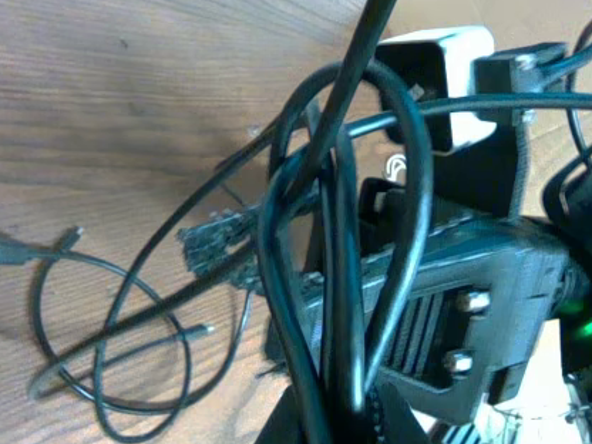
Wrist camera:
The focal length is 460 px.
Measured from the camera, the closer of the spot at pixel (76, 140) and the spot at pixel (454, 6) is the spot at pixel (76, 140).
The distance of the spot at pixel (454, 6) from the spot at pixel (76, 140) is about 28.5 inches.
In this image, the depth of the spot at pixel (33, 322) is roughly 12.5 inches.
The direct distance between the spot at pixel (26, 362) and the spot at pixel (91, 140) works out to 7.0 inches.
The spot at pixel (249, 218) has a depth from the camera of 7.0 inches.
